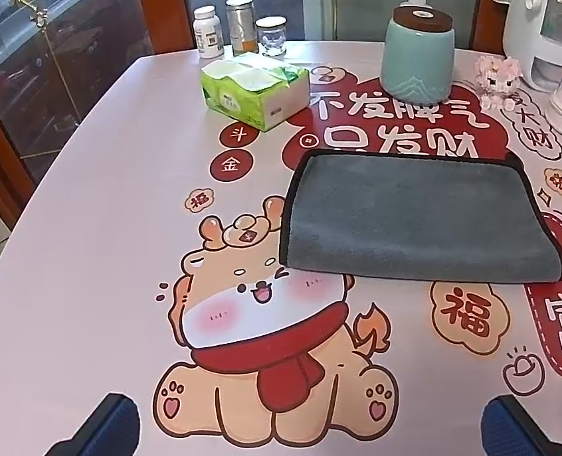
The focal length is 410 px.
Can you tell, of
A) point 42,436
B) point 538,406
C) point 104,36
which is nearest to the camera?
point 538,406

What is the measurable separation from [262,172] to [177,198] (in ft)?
0.357

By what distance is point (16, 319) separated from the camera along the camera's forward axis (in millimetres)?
396

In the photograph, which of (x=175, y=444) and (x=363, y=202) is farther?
(x=363, y=202)

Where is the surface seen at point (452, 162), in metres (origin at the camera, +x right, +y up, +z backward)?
(0.214, 0.087, -0.481)

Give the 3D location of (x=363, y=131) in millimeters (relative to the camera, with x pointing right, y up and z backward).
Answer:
(111, 135, -548)

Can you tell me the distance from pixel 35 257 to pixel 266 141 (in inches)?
13.45

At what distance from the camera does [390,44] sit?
547mm

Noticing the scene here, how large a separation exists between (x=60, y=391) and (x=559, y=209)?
605 millimetres

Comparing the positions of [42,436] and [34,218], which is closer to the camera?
[42,436]

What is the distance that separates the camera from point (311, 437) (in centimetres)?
29.2

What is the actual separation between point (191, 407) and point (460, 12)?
86.9 centimetres

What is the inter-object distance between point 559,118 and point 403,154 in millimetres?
301

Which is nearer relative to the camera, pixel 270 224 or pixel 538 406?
pixel 538 406

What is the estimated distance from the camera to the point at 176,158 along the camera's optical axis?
0.544 m

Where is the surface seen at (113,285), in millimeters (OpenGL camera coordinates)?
(-181, -58, -412)

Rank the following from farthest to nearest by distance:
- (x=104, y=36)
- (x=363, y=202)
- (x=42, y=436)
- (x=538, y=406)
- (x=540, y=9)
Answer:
(x=104, y=36) > (x=540, y=9) > (x=363, y=202) > (x=42, y=436) > (x=538, y=406)

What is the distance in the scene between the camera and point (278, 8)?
2.534 feet

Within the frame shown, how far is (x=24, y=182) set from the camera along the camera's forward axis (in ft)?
3.927

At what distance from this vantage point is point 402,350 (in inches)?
13.14

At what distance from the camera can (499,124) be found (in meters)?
0.551

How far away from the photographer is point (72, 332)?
0.379 m

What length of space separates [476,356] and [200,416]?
248 millimetres
